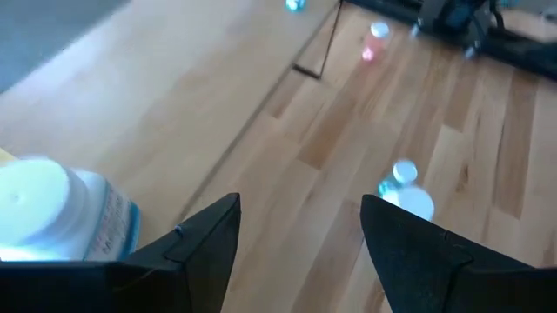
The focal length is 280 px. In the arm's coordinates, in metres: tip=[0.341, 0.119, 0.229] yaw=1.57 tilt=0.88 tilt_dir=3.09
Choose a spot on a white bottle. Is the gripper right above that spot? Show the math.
White bottle: pixel (70, 220)
Where the gripper would land: (278, 282)
Offset right in the image ≈ -0.101 m
Offset up in the image ≈ 0.001 m
Image right, in the arm's axes = (cos(yaw), sin(yaw)) = (cos(1.57), sin(1.57)) = (0.001, 1.000)
Image up, in the arm's axes = (-sin(yaw), cos(yaw)) = (-1.000, 0.001)
Move = offset right × image right + offset up × image up = -0.101 × (0.001, 1.000) + 0.001 × (-1.000, 0.001) = (-0.001, -0.101) m
New position = tip + move = (0.341, 0.119) + (-0.001, -0.101) = (0.340, 0.018) m
Distance to move = √((-0.001)² + (-0.101)²) = 0.101 m
Lined up (within 0.02 m)? 0.101 ≥ 0.02, so no
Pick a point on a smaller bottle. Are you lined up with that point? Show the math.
Smaller bottle: pixel (403, 175)
Where the gripper would land: (278, 282)
Offset right in the image ≈ 0.142 m
Offset up in the image ≈ 0.108 m
Image right, in the arm's axes = (cos(yaw), sin(yaw)) = (cos(1.57), sin(1.57)) = (0.001, 1.000)
Image up, in the arm's axes = (-sin(yaw), cos(yaw)) = (-1.000, 0.001)
Move = offset right × image right + offset up × image up = 0.142 × (0.001, 1.000) + 0.108 × (-1.000, 0.001) = (-0.108, 0.142) m
New position = tip + move = (0.341, 0.119) + (-0.108, 0.142) = (0.233, 0.261) m
Distance to move = √((-0.108)² + 0.142²) = 0.178 m
Lined up (within 0.02 m)? 0.178 ≥ 0.02, so no
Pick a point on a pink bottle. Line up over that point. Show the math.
Pink bottle: pixel (376, 38)
Where the gripper would land: (278, 282)
Offset right in the image ≈ 0.158 m
Offset up in the image ≈ 0.359 m
Image right, in the arm's axes = (cos(yaw), sin(yaw)) = (cos(1.57), sin(1.57)) = (0.001, 1.000)
Image up, in the arm's axes = (-sin(yaw), cos(yaw)) = (-1.000, 0.001)
Move = offset right × image right + offset up × image up = 0.158 × (0.001, 1.000) + 0.359 × (-1.000, 0.001) = (-0.359, 0.158) m
New position = tip + move = (0.341, 0.119) + (-0.359, 0.158) = (-0.018, 0.277) m
Distance to move = √((-0.359)² + 0.158²) = 0.392 m
Lined up already (within 0.02 m)? 0.392 ≥ 0.02, so no
